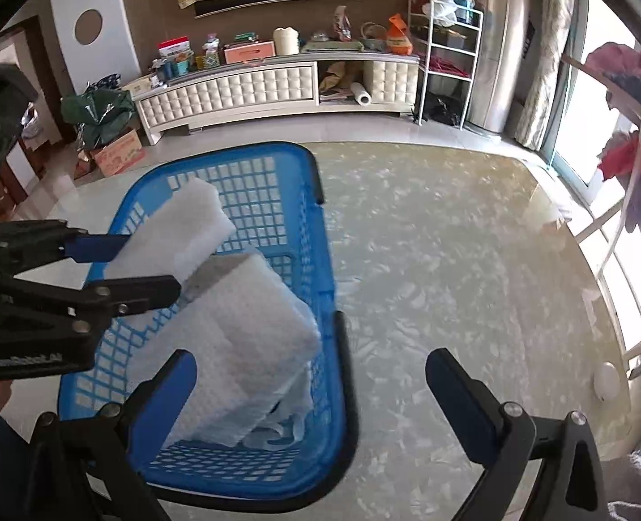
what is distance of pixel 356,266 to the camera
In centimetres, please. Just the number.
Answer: 34.4
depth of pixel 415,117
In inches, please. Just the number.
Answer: 62.6
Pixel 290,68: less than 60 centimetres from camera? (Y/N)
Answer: N.
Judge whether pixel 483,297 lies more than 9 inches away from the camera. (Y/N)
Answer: Y.
